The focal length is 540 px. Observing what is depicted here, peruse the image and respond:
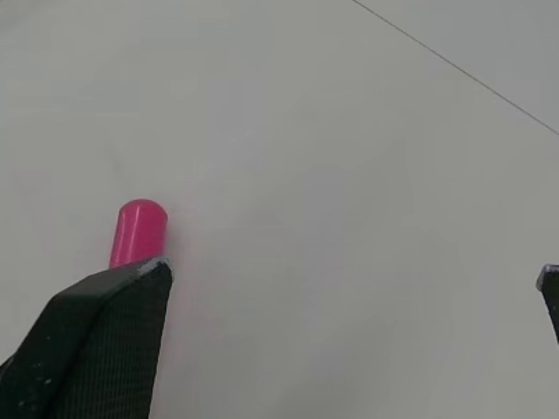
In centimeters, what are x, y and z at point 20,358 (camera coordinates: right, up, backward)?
(-3.0, -1.7, -6.4)

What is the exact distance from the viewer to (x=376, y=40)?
0.336m

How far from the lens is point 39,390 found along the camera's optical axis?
2.34 inches

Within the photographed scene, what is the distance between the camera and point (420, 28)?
34.8 cm

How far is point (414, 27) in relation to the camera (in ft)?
1.139

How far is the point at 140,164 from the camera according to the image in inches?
10.45

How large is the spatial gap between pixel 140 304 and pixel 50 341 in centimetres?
2.1

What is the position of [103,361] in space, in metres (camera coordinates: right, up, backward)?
(-0.022, -0.019, -0.070)

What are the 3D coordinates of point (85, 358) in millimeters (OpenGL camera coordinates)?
(-23, -18, -65)

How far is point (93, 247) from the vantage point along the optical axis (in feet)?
0.794

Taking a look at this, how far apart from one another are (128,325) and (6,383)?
0.021 meters

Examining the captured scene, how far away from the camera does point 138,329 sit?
8.4 cm

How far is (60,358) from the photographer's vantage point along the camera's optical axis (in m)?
0.063

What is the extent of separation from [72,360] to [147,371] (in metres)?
0.027

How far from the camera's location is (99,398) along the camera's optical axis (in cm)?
6.8
